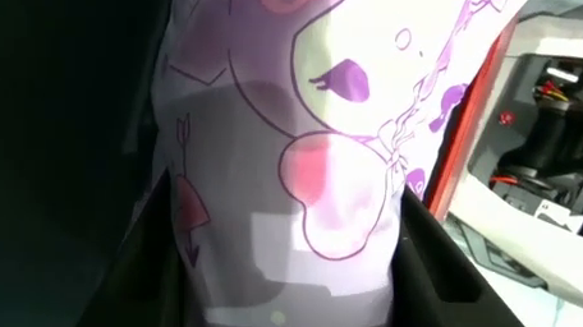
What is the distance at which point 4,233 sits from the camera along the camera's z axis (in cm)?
20.5

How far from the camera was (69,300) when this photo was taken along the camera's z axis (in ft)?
0.680

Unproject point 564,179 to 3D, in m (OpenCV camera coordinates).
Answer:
(0.509, 0.032, 0.842)

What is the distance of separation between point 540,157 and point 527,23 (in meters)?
0.261

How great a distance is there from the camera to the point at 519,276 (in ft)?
2.867

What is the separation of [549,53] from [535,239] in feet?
1.175

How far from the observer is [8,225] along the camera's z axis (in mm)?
204

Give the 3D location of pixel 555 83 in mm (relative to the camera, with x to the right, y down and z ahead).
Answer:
(509, -152, 883)

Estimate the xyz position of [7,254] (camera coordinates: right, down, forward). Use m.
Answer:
(-0.150, 0.048, 0.206)

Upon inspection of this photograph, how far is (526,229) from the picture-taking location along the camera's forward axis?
83.8 centimetres

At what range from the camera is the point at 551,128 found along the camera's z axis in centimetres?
86.3

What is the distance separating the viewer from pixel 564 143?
0.854m

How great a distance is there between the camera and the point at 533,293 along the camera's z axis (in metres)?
0.902

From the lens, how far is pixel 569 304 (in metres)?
0.896
